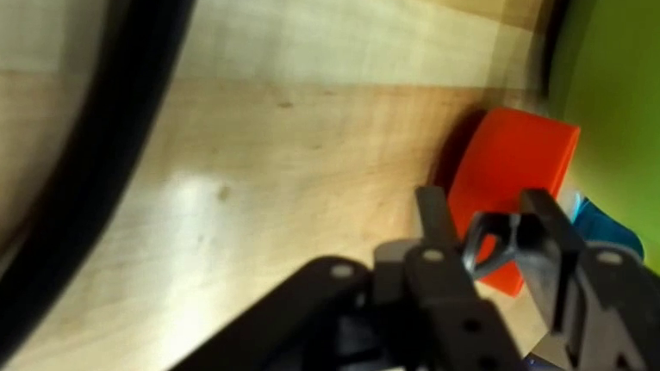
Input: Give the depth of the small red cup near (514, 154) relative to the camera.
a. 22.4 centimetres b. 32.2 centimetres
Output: a.
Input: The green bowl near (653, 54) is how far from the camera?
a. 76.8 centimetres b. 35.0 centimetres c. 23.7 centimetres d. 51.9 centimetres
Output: c.
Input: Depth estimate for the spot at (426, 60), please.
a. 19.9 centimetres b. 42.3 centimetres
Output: a.
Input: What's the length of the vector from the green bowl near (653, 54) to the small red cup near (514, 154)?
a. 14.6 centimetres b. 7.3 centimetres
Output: b.
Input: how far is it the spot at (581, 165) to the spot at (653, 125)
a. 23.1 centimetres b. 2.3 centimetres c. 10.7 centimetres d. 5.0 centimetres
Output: d.
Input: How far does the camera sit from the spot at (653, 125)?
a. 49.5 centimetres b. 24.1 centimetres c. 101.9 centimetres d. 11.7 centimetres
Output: b.
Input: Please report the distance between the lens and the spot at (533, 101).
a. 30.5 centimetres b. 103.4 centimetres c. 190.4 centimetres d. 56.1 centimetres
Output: a.
